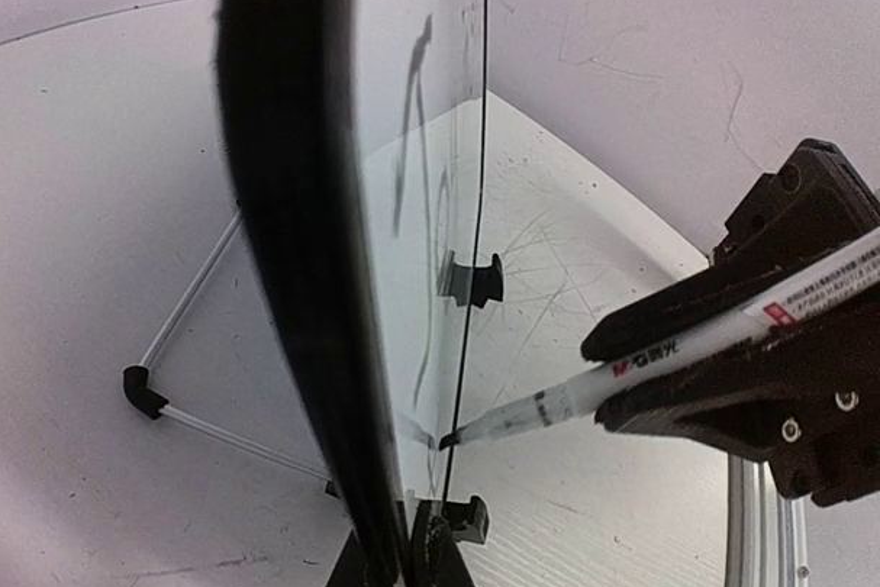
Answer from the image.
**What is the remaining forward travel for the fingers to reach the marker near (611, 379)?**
about 16 millimetres

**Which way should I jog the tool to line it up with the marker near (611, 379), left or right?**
right

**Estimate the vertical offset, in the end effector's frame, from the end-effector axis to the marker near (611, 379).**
up 28 millimetres

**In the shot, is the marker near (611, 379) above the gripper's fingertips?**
yes

